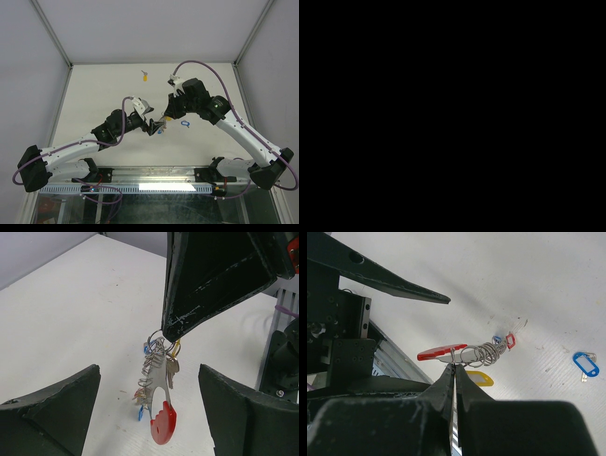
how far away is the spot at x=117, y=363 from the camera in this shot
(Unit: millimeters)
about 403 mm

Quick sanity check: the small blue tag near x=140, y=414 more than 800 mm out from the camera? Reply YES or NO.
NO

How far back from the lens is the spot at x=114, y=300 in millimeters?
about 513 mm

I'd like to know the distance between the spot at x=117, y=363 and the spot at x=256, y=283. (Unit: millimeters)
about 331 mm

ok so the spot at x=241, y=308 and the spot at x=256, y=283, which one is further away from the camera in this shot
the spot at x=241, y=308

